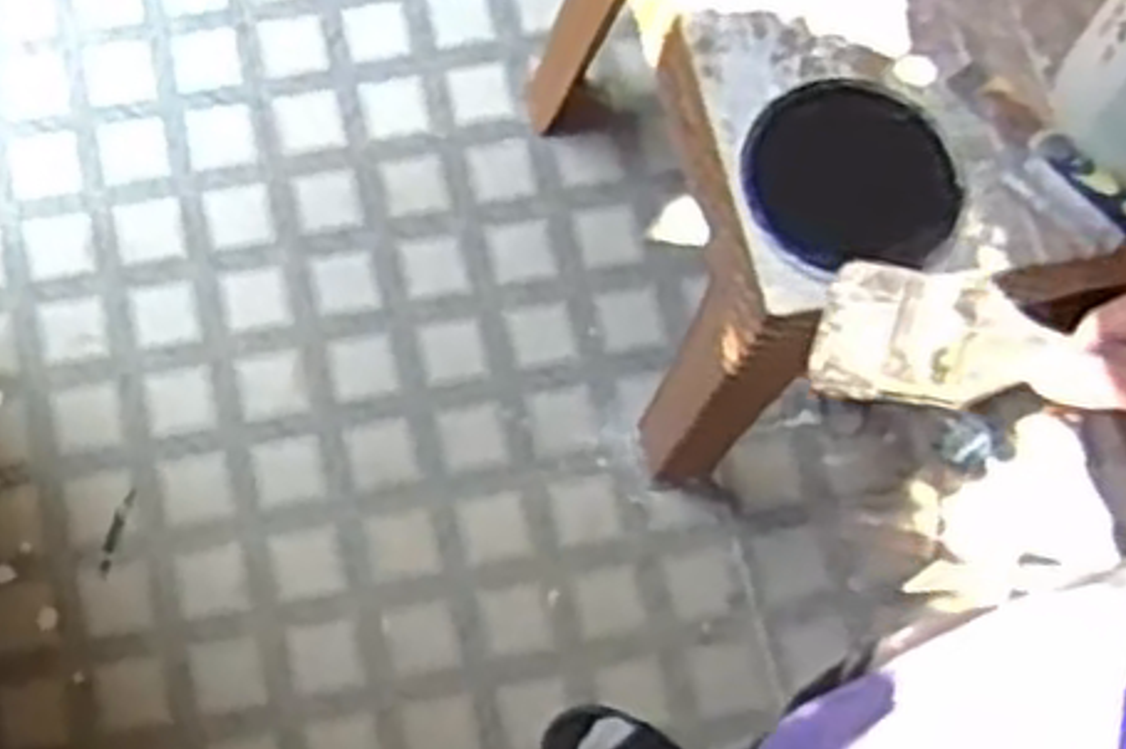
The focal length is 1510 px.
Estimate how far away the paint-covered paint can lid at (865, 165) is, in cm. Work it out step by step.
Endpoints: (740, 186), (962, 186)
Real span ≈ 18.2 cm
Span in pixels = 962 - 740 = 222 px
Depth = focal length * real span / span in pixels = 1510 * 18.2 / 222 = 123.8 cm
